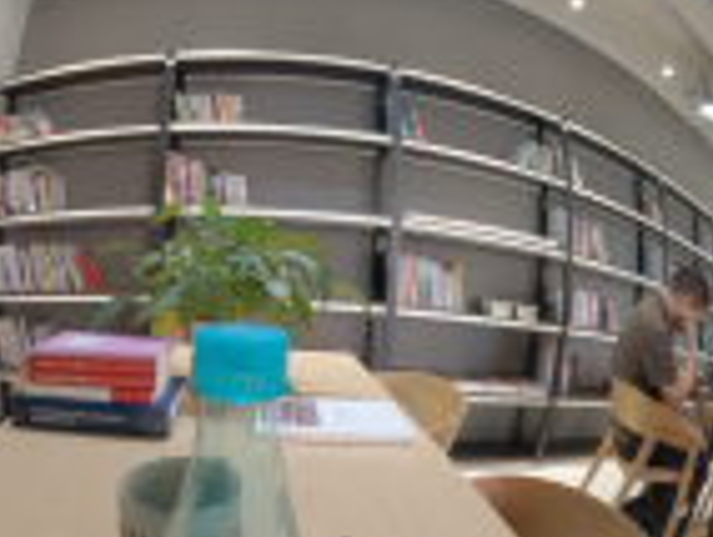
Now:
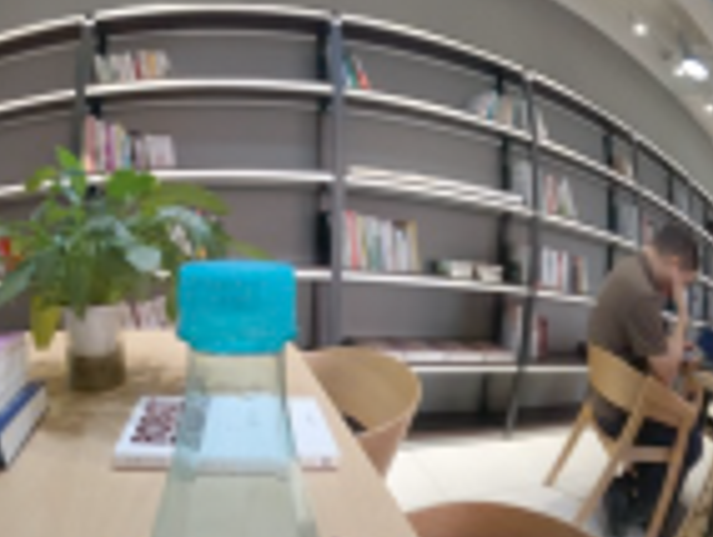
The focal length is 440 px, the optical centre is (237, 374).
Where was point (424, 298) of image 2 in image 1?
[467, 334]
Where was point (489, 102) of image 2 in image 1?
[529, 152]
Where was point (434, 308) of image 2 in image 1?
[476, 344]
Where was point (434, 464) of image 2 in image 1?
hidden
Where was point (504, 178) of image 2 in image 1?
[542, 223]
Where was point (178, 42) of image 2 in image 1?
[252, 87]
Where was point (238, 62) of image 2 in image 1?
[305, 109]
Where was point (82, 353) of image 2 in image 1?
hidden
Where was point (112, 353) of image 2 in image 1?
hidden
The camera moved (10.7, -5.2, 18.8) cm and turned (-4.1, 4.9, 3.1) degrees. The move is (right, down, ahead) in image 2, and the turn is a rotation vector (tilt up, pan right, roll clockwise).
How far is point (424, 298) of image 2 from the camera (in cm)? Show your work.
Same point in image 1: (467, 334)
Lens distortion: too large to triangulate
Depth ≈ 215.9 cm
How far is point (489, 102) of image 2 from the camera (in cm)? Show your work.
Same point in image 1: (529, 152)
Lens distortion: too large to triangulate
Depth ≈ 164.9 cm
